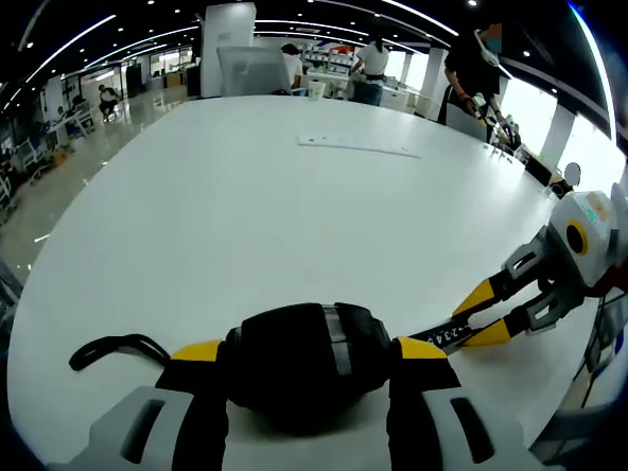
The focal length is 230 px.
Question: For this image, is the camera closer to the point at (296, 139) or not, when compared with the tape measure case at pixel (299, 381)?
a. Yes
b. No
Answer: b.

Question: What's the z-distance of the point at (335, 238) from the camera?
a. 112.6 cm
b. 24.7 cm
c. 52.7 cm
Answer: b.

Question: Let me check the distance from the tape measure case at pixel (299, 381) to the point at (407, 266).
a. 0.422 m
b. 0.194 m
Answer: b.

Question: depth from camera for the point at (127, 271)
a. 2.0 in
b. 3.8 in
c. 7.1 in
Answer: c.

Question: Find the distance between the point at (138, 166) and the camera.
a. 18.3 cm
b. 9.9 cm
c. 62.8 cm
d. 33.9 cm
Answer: d.

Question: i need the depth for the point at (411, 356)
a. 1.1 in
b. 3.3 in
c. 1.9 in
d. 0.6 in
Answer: b.

